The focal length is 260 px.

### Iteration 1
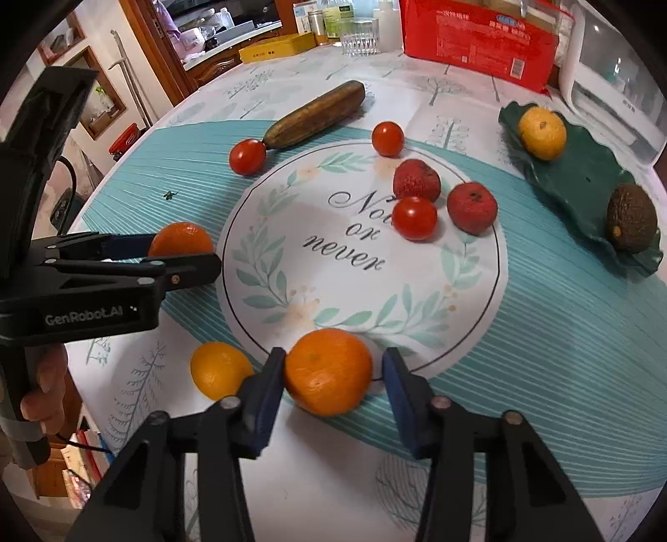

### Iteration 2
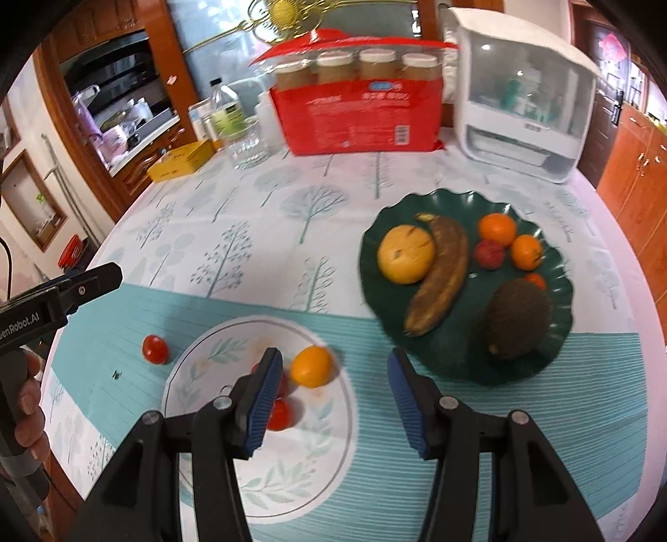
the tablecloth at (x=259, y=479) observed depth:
16cm
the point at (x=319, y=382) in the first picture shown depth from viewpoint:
10cm
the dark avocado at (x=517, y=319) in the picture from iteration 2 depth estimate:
16cm
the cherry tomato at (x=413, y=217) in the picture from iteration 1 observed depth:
14cm
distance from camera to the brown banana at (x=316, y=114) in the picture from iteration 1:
19cm
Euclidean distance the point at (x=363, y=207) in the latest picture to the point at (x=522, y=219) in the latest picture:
21cm
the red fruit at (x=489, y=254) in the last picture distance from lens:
22cm
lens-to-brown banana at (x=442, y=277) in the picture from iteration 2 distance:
20cm
